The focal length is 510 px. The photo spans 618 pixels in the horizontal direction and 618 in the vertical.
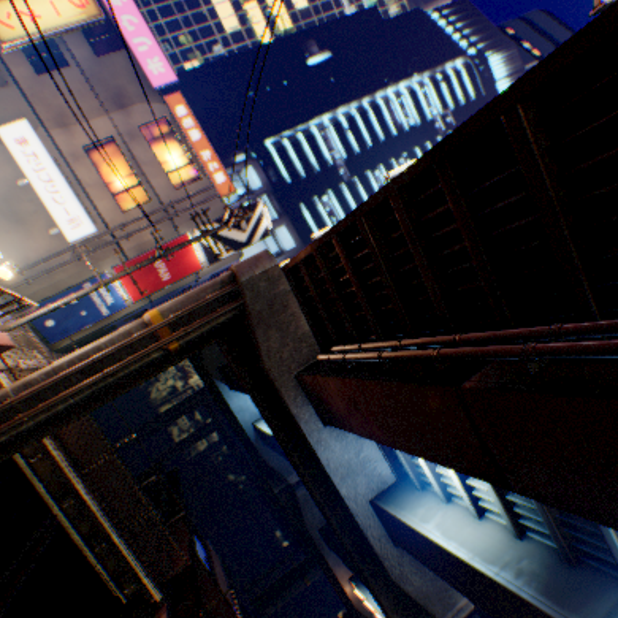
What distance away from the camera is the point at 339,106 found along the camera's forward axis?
209 feet

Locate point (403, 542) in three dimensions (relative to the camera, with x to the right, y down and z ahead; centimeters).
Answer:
(337, 828, 1706)

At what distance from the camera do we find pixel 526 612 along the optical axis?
1005 cm

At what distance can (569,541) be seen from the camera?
32.6 ft

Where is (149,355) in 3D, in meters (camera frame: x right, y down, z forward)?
(-5.03, 1.58, 17.24)

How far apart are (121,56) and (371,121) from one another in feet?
133

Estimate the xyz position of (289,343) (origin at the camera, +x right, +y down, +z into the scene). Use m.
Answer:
(-0.59, 1.23, 17.82)

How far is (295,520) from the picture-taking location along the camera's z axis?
4448 cm

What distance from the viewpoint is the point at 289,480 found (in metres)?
43.3

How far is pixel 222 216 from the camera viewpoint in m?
30.4

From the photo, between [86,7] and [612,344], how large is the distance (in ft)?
67.1

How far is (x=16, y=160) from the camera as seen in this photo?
90.1 ft

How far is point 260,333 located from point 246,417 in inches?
1060

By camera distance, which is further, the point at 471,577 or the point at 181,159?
the point at 181,159

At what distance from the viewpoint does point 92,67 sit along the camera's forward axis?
29094 millimetres

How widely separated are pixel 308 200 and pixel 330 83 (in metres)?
14.8

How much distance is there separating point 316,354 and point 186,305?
4.63 metres

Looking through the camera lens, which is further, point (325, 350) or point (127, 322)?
point (127, 322)

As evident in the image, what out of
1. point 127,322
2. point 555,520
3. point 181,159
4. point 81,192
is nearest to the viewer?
point 555,520

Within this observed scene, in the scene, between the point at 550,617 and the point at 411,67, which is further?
the point at 411,67

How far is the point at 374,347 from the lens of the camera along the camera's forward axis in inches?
510

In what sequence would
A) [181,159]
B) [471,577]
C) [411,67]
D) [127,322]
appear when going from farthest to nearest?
[411,67]
[127,322]
[181,159]
[471,577]

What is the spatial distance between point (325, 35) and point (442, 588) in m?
63.1
